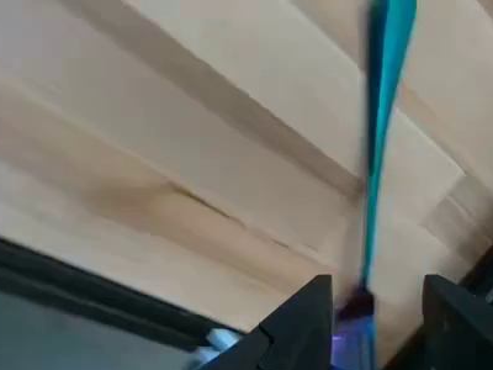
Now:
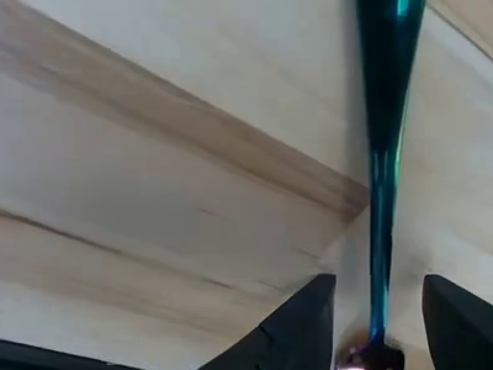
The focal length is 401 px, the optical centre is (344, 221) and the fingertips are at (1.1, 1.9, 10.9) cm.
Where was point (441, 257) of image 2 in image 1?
[397, 228]
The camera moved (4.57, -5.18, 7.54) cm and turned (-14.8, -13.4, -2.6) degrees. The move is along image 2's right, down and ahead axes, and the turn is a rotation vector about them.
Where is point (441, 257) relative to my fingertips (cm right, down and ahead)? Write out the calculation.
In image 1: (397, 228)
Lens distortion: small
With the camera's turn undone = (397, 228) rotated by (14.8, 13.4, 2.6) degrees = (503, 124)
Disparity in y = 124 − 257 = -133 px
Pixels from centre = 124 − 221 = -97 px
Depth = (focal length × move down − pixels from centre × move ahead) ÷ disparity = (401 × (-5.18) − (-97) × 7.54) ÷ (-133) = (-2077.18 − (-731.38)) ÷ (-133) = -1345.8 ÷ (-133) = 10.1 cm
Right of the camera = (x − centre x) × depth ÷ focal length = (441 − 344) × 10.1 ÷ 401 = 2.4 cm
Down from the camera = (y − centre y) × depth ÷ focal length = (257 − 221) × 10.1 ÷ 401 = 0.9 cm
From the fingertips = (right, down, depth) − fingertips = (2.4, 0.9, 10.1) − (1.1, 1.9, 10.9) = (1.3, -1.0, -0.8) cm
Between the fingers? maybe
